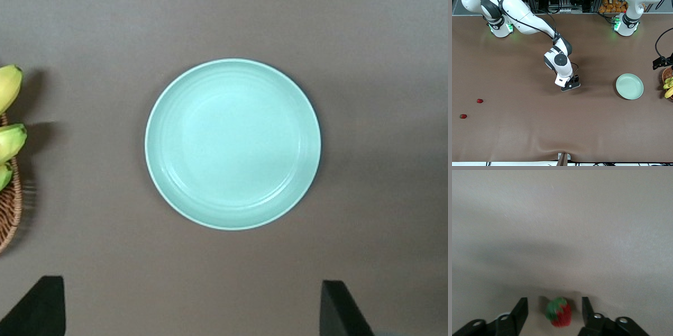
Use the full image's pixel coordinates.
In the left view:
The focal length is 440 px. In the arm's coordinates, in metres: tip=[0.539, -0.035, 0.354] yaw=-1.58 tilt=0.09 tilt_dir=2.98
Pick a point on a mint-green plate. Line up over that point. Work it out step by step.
Mint-green plate: pixel (231, 145)
Where the gripper would land: (216, 140)
Gap right in the picture ≈ 0.018 m
Gap up in the picture ≈ -0.006 m
Picture right, in the arm's axes = (cos(yaw), sin(yaw)) = (cos(-1.58), sin(-1.58)) = (-0.009, -1.000)
Picture up, in the arm's axes = (-sin(yaw), cos(yaw)) = (1.000, -0.009)
Move = gap right × picture right + gap up × picture up = 0.018 × (-0.009, -1.000) + (-0.006) × (1.000, -0.009) = (-0.006, -0.018) m
Goal = tip + move = (0.539, -0.035) + (-0.006, -0.018) = (0.533, -0.053) m
Length of the move = √((-0.006)² + (-0.018)²) = 0.019 m
Lined up before moving (within 0.02 m)? 0.019 < 0.02, so yes
